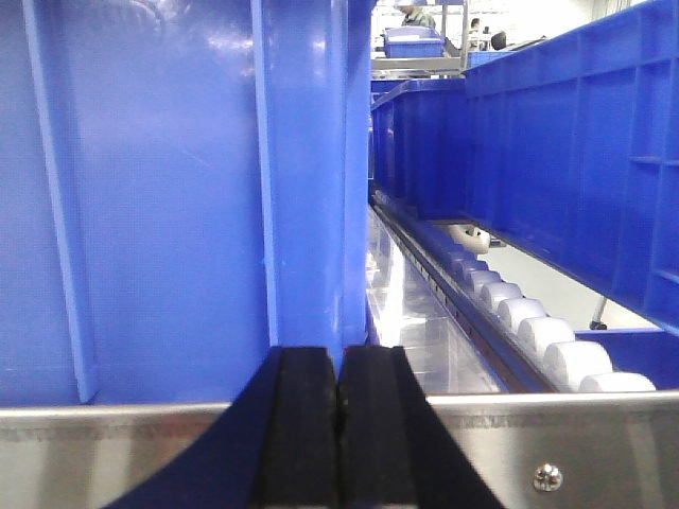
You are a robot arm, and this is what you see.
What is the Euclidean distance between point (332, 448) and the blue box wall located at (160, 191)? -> 13.2 cm
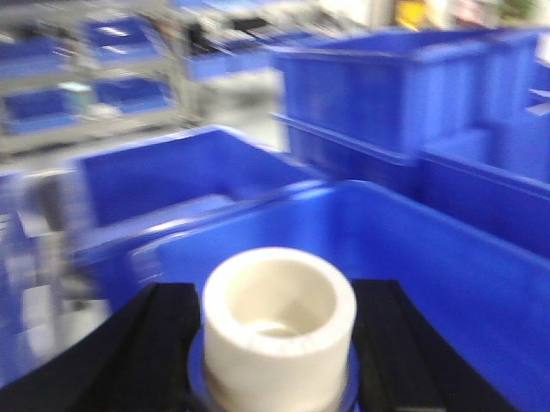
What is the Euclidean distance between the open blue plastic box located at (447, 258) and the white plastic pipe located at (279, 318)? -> 43.3 cm
